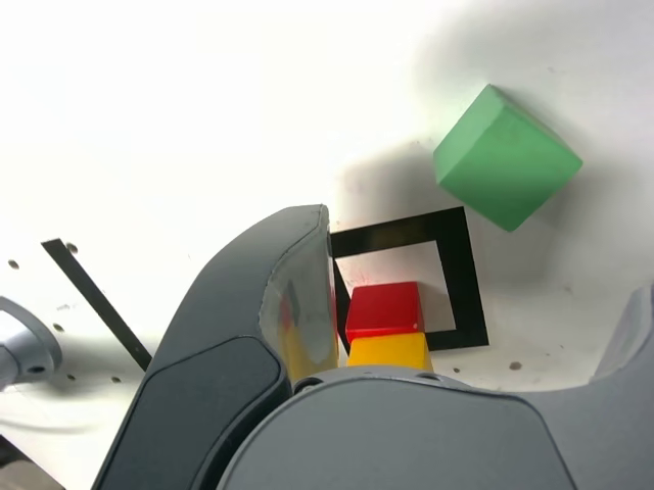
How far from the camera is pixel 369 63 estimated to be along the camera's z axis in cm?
18.4

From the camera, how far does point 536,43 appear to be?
167mm

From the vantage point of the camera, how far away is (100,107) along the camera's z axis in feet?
0.72

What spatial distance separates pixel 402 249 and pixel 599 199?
0.336 ft

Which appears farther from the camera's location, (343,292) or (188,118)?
(343,292)

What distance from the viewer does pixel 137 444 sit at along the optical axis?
0.198 feet

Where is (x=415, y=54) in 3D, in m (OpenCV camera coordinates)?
(0.041, -0.086, 0.178)

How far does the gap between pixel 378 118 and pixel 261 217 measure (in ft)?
0.30

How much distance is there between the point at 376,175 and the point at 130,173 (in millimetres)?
148

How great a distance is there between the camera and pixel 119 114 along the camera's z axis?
22.1cm

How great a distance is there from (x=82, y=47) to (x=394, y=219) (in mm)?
188

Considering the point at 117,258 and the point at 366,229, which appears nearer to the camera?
the point at 366,229

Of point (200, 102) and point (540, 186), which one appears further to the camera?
point (200, 102)

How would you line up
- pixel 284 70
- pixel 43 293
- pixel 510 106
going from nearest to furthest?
pixel 510 106
pixel 284 70
pixel 43 293

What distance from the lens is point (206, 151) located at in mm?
224

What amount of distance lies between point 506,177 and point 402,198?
0.07 meters

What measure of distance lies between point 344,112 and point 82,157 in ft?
0.54

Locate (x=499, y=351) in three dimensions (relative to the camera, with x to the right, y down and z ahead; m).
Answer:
(0.117, 0.071, 0.264)

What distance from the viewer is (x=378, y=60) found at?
0.598ft

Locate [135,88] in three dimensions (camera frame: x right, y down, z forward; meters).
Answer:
(-0.101, -0.084, 0.211)

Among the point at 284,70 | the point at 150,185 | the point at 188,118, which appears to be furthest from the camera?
the point at 150,185

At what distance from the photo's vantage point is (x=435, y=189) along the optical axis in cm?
21.1

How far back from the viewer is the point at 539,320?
9.64 inches
